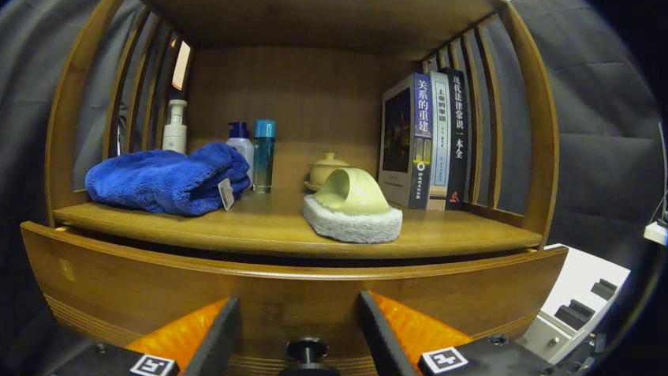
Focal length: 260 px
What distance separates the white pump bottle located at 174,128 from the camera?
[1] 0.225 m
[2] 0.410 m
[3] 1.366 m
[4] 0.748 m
[2]
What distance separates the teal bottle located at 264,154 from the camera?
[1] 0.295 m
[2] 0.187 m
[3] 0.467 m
[3]
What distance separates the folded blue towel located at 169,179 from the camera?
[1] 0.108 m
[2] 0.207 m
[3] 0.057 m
[2]
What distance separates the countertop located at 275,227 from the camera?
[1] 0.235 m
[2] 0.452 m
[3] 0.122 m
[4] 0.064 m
[1]
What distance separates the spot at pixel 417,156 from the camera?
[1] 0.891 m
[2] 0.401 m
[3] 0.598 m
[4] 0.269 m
[2]
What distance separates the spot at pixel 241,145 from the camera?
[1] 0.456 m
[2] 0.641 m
[1]
